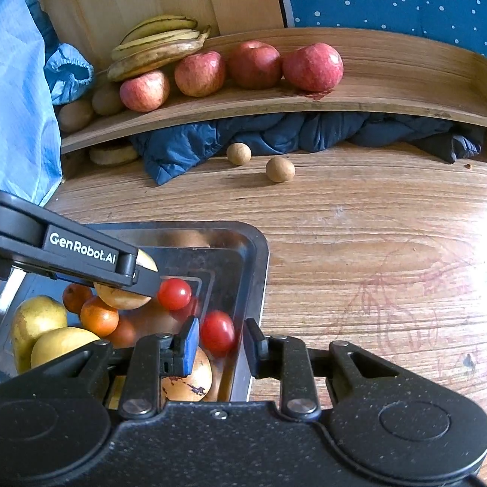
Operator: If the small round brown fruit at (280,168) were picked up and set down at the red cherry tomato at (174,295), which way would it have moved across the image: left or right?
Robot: left
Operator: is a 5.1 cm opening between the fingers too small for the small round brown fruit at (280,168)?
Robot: Nope.
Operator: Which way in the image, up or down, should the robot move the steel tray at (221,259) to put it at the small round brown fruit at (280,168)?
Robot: up
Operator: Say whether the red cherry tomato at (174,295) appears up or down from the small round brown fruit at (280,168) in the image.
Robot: down
